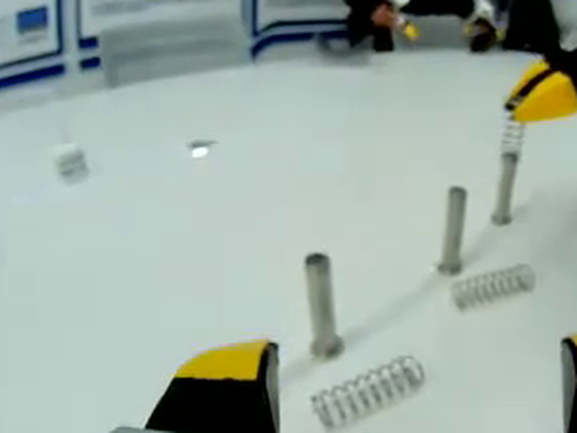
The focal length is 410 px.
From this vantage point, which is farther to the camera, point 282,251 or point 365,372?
point 282,251

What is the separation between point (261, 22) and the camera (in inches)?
88.44

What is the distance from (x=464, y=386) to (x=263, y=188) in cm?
26.1

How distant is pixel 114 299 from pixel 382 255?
18.6cm

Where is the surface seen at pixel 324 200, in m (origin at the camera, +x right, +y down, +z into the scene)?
(0.032, -0.014, 0.354)

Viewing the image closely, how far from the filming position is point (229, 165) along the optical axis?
43.7 centimetres

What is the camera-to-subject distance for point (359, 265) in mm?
269

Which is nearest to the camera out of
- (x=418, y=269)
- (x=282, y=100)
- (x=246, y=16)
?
(x=418, y=269)

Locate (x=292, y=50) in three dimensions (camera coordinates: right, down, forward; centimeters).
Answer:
(-1.1, -103.5, 244.0)

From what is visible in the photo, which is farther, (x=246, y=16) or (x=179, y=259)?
(x=246, y=16)

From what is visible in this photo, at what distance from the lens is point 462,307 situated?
0.22 metres

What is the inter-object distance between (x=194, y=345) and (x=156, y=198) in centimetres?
19.7

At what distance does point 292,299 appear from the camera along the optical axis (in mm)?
246

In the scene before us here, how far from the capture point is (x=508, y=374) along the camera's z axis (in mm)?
170

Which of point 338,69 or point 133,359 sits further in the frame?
point 338,69

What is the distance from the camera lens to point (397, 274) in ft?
0.84

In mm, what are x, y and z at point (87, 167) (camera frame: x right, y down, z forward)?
(-248, -47, 449)

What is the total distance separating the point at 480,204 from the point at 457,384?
0.646ft

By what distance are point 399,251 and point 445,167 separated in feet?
0.55

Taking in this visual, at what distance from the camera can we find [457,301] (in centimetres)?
22.1

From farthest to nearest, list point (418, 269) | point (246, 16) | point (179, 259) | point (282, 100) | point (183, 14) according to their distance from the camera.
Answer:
point (246, 16) → point (183, 14) → point (282, 100) → point (179, 259) → point (418, 269)

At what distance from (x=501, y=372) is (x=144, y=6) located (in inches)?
87.62

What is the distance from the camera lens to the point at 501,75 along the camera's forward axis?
0.89 meters
